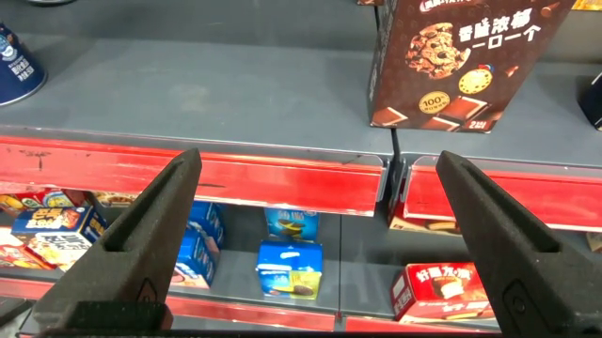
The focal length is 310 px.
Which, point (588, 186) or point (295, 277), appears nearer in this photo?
point (588, 186)

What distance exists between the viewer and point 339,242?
0.62 metres

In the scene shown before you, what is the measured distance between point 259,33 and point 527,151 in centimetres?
27.4

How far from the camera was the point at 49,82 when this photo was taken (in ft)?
0.92

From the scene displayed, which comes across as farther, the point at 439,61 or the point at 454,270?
the point at 454,270

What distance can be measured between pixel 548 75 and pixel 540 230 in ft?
0.90

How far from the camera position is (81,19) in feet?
1.18

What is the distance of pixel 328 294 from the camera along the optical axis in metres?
0.56

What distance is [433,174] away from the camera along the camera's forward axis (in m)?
0.22

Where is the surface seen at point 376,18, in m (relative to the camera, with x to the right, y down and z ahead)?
(0.090, -0.175, 0.356)

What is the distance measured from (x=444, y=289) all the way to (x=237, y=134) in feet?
1.33

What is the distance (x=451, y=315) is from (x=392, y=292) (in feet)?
0.32

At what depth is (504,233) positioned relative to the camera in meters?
0.08

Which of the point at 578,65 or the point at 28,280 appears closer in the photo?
the point at 578,65

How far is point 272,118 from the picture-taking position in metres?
0.25

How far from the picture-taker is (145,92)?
270 mm

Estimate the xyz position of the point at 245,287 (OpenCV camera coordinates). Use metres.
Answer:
(-0.096, 0.214, 0.549)
